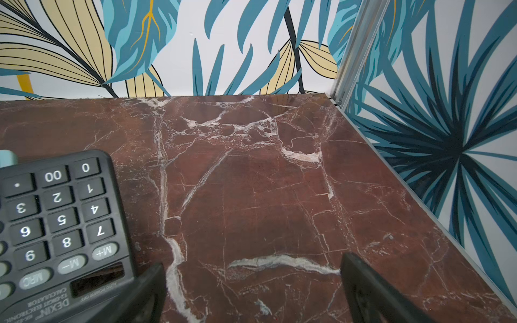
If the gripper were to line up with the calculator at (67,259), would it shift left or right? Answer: left
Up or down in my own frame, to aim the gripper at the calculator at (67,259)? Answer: down
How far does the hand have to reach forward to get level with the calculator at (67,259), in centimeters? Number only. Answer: 2.8
